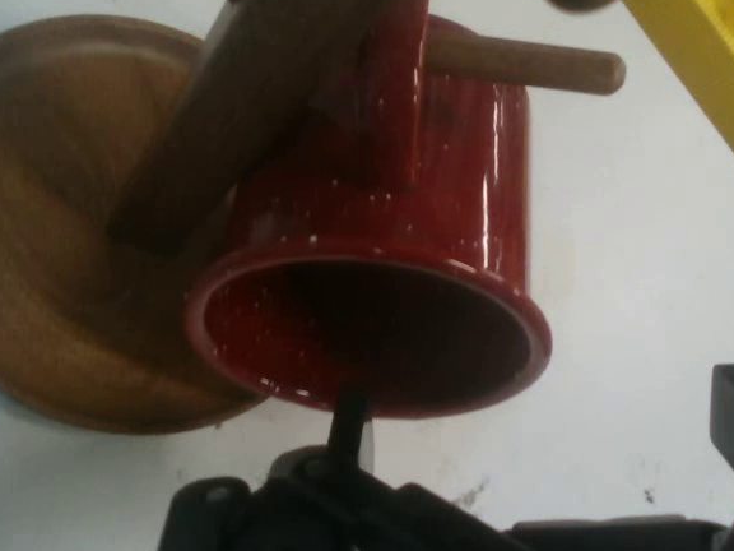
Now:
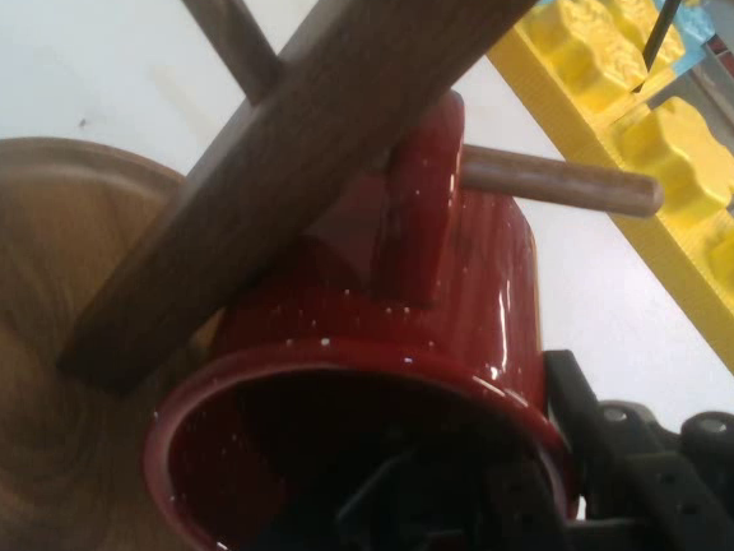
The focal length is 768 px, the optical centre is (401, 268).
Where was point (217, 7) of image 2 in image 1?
out of view
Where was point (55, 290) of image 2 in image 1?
[99, 162]
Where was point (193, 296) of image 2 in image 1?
[208, 174]
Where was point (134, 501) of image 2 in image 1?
[184, 345]
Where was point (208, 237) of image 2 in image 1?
[210, 125]
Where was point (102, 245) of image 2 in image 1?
[138, 117]
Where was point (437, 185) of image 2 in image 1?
[403, 78]
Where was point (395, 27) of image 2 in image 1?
out of view
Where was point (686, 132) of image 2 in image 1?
out of view
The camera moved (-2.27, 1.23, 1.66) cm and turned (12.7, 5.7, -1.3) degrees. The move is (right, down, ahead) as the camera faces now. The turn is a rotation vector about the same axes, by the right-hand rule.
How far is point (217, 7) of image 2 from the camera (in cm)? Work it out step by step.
Match in image 1: out of view, so can't triangulate
Estimated depth ≈ 13.9 cm
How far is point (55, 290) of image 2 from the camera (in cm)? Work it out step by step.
Match in image 1: (99, 162)
Lens distortion: small
Corrected for the turn = (99, 162) rotated by (-12.7, -5.7, 1.3) degrees = (10, 324)
Disparity in x = 10 - 55 = -45 px
Pixels from centre = 10 - 401 = -391 px
Depth = (focal length · move right - pixels from centre · move ahead) / disparity = (768 · (-2.27) - (-391) · 1.66) / (-45) = (-1743.36 - (-649.06)) / (-45) = -1094.3 / (-45) = 24.3 cm
